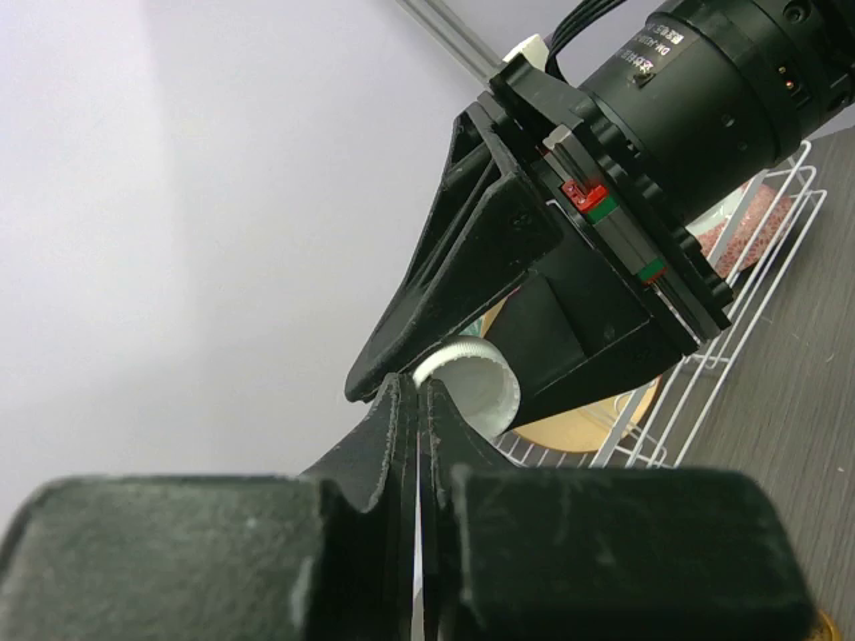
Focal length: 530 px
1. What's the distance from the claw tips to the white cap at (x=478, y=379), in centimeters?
1.8
